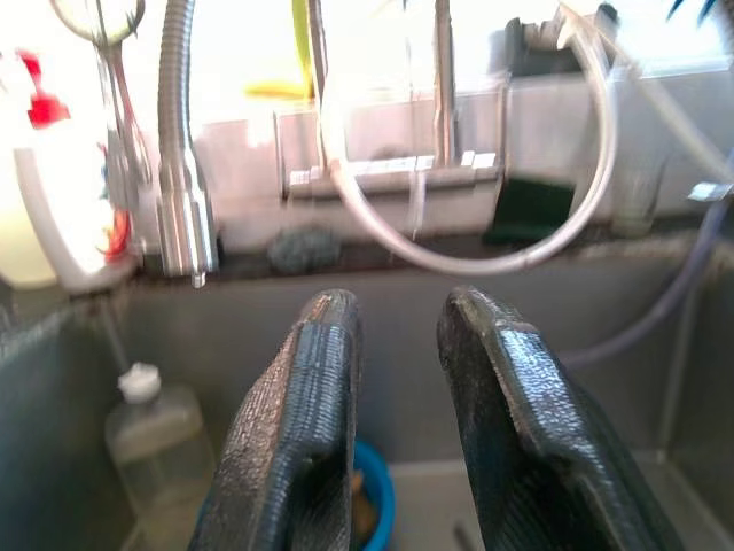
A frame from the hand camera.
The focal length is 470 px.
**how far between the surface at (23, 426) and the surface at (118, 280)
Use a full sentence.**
The straight-line distance between the surface at (23, 426) and the surface at (118, 280) is 13.8 cm.

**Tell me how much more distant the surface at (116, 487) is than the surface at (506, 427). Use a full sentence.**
From the camera, the surface at (116, 487) is more distant than the surface at (506, 427) by 33.8 cm.

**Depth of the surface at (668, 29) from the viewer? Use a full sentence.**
The range from the camera to the surface at (668, 29) is 40.7 cm.

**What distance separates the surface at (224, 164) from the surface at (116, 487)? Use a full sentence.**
The distance from the surface at (224, 164) to the surface at (116, 487) is 30.5 cm.

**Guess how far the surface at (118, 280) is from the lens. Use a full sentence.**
The depth at the surface at (118, 280) is 41.1 cm.

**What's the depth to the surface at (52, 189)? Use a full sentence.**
The photo places the surface at (52, 189) at a depth of 36.2 cm.

